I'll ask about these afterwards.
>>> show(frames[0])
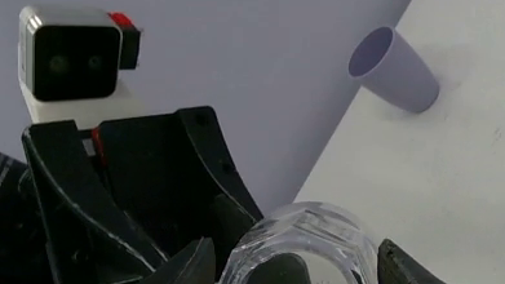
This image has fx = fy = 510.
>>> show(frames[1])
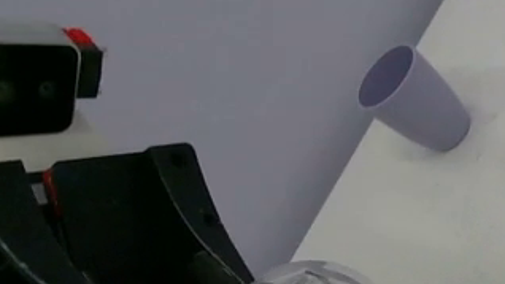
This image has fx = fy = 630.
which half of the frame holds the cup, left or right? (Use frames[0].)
right

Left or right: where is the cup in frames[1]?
right

